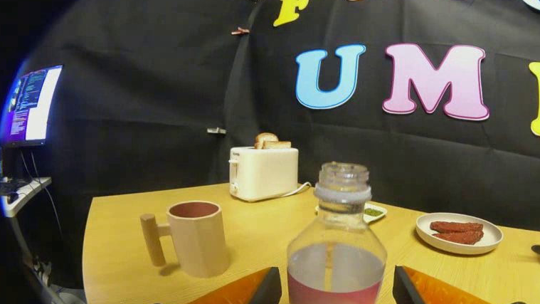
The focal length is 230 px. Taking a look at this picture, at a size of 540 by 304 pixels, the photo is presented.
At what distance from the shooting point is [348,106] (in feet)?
2.623

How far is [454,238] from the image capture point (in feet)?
1.030

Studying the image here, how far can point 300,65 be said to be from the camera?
0.985 metres

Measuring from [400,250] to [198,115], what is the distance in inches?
48.84

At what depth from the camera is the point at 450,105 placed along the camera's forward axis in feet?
1.752

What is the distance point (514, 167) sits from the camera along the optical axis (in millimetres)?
377

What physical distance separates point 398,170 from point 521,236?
451 millimetres

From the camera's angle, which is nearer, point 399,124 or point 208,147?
point 399,124

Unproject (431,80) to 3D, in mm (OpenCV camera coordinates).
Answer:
(481, -283, 576)

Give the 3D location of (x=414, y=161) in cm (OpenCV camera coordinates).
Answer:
(43.8, 2.5, 61.6)

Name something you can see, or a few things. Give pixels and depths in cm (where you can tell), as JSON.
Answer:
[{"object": "wooden table", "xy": [116, 266]}, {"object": "monitor", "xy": [29, 104]}, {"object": "white toaster", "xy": [263, 171], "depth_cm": 67.5}, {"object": "beige cup", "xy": [194, 238], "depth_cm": 26.2}, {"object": "clear bottle", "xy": [335, 266]}, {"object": "small dish", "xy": [374, 213], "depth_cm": 53.2}]

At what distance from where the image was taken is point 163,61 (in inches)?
44.97

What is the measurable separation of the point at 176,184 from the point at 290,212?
0.889 m

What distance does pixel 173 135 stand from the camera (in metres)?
1.216

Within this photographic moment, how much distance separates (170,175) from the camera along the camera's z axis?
3.979ft

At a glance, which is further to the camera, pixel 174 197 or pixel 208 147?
pixel 208 147

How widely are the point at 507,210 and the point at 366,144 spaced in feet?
1.753
